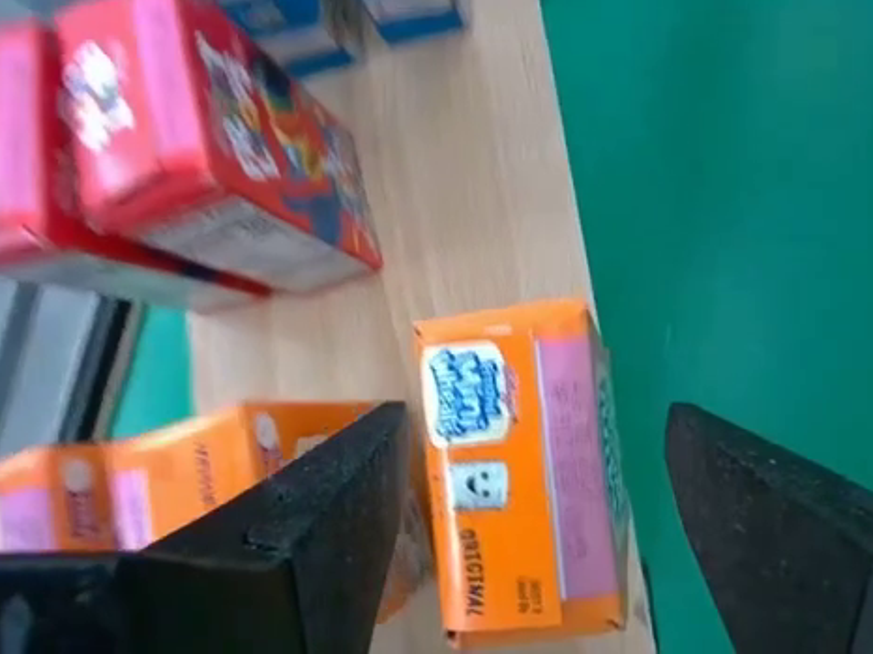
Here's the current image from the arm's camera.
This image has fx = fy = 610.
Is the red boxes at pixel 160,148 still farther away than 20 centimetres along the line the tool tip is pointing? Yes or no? no
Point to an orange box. 516,456
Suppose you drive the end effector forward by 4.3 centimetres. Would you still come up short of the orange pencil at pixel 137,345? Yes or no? no orange pencil in this image
